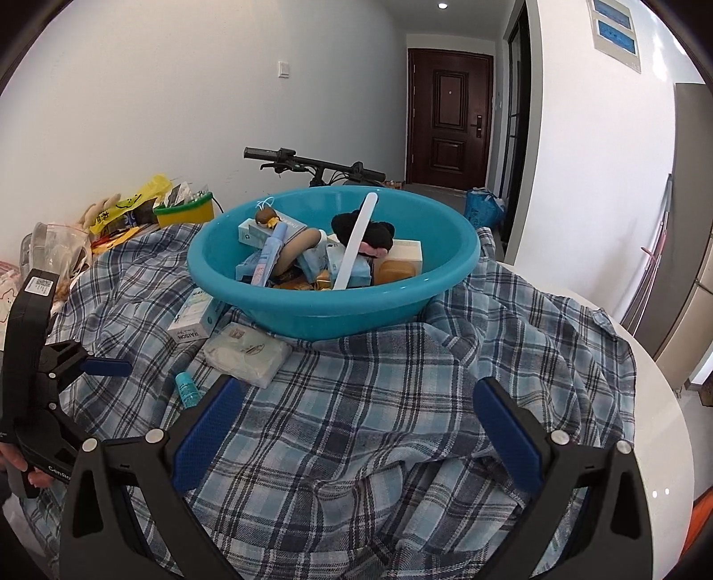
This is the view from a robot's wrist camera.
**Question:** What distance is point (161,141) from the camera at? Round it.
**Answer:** 25 inches

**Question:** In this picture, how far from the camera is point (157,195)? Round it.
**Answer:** 21 inches

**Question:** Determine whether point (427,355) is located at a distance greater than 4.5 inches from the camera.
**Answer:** yes

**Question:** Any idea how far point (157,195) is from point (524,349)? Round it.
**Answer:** 32 inches

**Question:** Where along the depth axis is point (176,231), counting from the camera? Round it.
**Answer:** 19 inches

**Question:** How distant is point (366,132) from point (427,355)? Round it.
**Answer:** 99 inches

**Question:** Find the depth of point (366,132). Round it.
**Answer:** 86 inches

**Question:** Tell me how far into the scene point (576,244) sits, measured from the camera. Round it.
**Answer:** 46 inches

